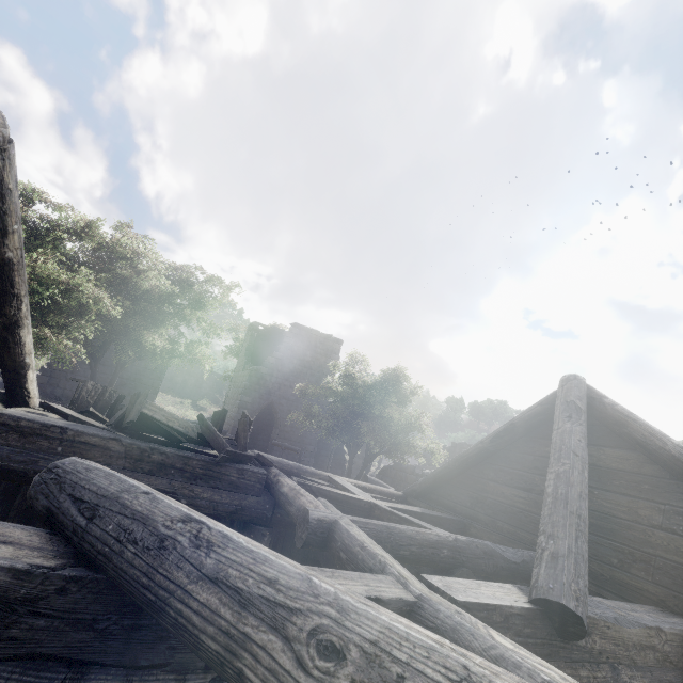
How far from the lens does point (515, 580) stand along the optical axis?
5.12 m

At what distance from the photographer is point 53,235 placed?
10125 mm

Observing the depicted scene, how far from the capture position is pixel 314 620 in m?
1.17

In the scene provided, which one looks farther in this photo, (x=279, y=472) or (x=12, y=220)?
(x=279, y=472)

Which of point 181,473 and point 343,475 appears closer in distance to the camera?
point 181,473

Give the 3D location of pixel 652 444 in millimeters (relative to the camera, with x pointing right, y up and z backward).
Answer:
(4683, -1550, -5141)

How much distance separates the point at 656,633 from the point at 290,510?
4.31 metres

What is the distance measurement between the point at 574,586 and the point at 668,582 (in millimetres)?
2976

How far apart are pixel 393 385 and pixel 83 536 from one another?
57.4ft

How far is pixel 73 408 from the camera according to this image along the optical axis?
6082 millimetres

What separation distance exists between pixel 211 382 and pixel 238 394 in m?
34.3

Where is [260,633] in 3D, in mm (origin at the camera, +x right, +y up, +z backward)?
(-279, -1010, -1182)

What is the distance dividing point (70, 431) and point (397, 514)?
524cm

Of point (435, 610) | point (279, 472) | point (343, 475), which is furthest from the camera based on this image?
point (343, 475)

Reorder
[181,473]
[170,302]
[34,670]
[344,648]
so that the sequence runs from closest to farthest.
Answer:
[344,648], [34,670], [181,473], [170,302]

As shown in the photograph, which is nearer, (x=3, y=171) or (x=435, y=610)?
(x=435, y=610)

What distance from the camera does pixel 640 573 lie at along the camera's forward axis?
486cm

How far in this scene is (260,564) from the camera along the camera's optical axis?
1430mm

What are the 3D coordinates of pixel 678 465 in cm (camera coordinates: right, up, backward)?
(474, -175, -480)

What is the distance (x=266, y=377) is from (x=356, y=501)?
17.0m

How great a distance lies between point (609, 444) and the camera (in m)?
5.80

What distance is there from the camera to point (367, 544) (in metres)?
3.42

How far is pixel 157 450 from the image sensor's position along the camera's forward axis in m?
5.35
